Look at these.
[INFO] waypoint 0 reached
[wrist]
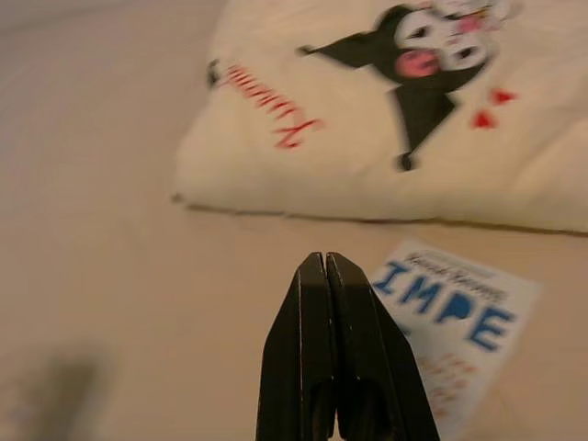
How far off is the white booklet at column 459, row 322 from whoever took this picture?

361 millimetres.

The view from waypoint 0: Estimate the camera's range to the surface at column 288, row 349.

72 millimetres.

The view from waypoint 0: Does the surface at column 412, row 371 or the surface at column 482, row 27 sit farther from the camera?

The surface at column 482, row 27.

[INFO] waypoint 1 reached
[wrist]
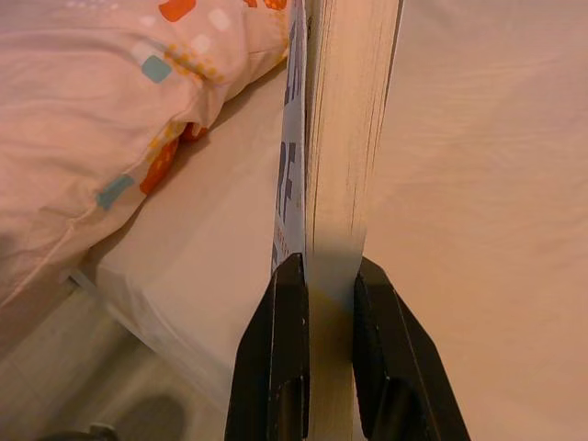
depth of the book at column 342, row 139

86 millimetres.

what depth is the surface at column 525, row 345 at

185 millimetres.

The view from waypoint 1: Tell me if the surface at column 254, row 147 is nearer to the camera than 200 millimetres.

No.

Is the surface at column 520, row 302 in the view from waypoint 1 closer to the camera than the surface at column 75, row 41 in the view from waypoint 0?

Yes.

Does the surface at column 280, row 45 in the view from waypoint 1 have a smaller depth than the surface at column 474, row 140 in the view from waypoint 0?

No.

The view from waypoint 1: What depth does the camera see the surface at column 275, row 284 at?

86 millimetres.

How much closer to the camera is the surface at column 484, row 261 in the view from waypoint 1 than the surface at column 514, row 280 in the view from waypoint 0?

162 millimetres.

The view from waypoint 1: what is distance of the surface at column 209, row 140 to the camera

384 millimetres.

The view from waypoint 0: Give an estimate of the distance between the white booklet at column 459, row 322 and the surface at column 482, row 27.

316 millimetres.

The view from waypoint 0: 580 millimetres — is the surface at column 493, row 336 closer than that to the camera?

Yes.

